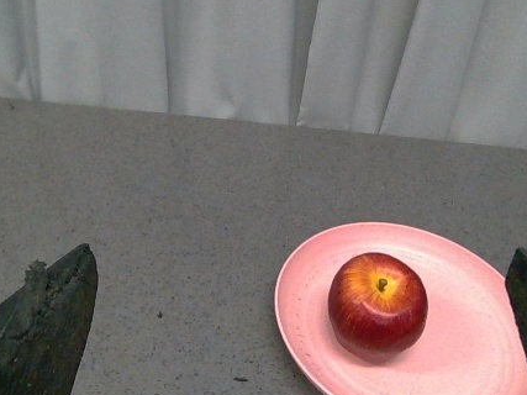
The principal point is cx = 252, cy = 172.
quick one: x, y, z of the apple from the camera in millimetres? axes x right, y down, z forward.
(97, 98, 378)

